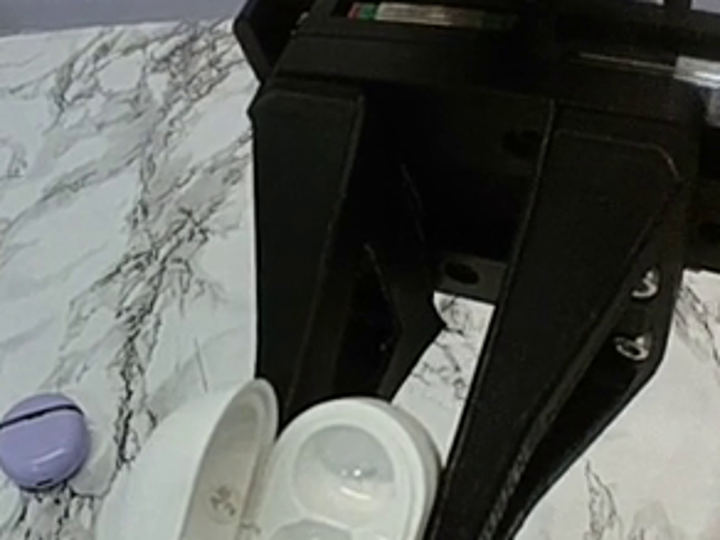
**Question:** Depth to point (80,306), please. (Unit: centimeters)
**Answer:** around 46.1 centimeters

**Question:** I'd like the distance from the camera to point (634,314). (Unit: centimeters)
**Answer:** around 13.3 centimeters

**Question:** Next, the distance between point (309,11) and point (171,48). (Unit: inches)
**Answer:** around 20.9 inches

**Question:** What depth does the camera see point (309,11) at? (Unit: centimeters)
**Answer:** around 15.0 centimeters

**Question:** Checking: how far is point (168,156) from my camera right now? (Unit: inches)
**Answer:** around 21.5 inches

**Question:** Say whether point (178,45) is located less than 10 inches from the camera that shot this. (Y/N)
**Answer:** N

